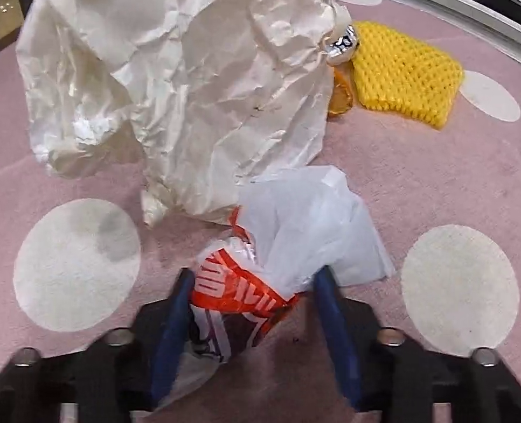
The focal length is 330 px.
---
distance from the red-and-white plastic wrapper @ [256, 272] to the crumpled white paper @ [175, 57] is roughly 7.1 cm
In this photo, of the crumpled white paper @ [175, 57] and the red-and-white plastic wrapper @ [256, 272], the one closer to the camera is the crumpled white paper.
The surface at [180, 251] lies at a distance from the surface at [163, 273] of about 1.2 cm.
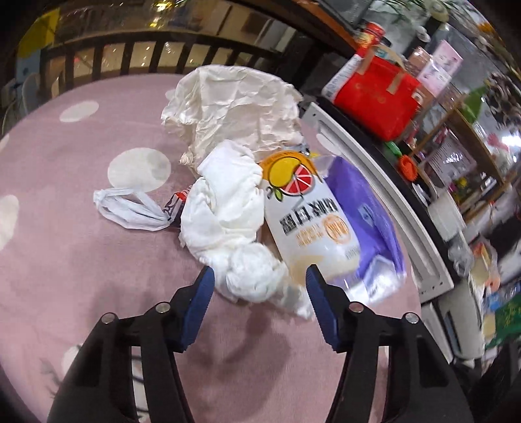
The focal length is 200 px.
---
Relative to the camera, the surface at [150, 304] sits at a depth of 11.8 cm.
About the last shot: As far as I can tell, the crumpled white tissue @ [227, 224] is 13.9 cm from the camera.
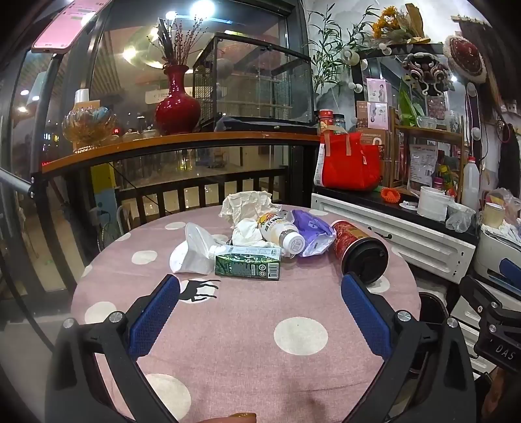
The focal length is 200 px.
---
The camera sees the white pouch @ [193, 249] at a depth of 33.6 cm.
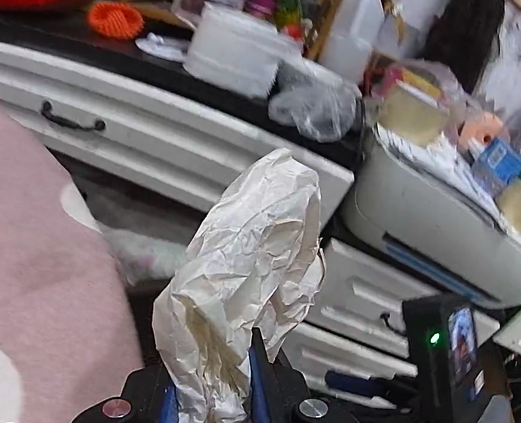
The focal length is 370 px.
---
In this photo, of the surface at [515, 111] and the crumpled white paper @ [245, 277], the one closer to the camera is the crumpled white paper @ [245, 277].
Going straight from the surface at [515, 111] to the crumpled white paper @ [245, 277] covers 100.0 cm.
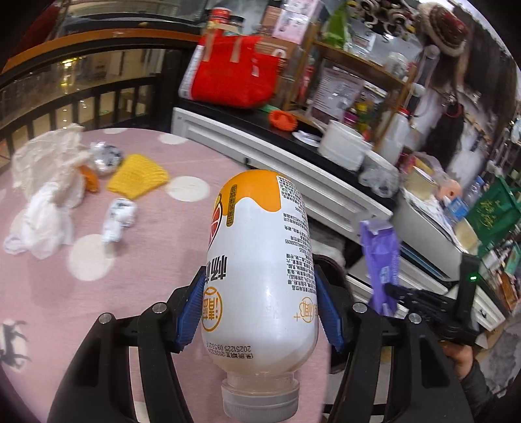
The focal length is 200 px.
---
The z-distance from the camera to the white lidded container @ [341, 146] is 46.1 cm.
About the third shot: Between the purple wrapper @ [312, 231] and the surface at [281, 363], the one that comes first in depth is the surface at [281, 363].
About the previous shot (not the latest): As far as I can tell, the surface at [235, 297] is 10.7 cm from the camera.
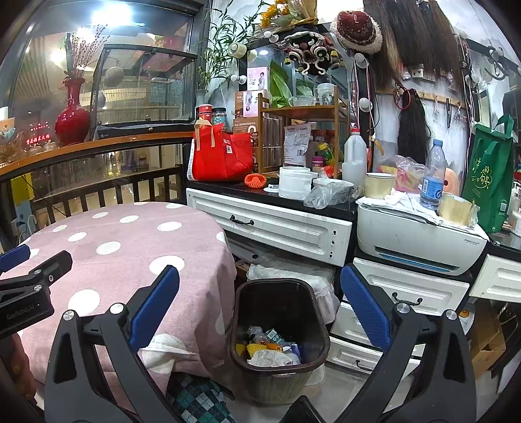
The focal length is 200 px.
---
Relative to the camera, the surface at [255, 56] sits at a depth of 95.1 cm.
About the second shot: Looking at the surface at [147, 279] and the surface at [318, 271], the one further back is the surface at [147, 279].
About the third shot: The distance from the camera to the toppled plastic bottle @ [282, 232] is 38.1 cm.
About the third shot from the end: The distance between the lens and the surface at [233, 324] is 10.3 cm.
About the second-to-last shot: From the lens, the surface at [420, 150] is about 63.3 cm away.
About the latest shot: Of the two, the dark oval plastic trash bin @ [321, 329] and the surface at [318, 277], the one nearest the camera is the dark oval plastic trash bin @ [321, 329].
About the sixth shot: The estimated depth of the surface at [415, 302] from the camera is 43.4 cm.
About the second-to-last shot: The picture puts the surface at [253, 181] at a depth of 11.6 cm.
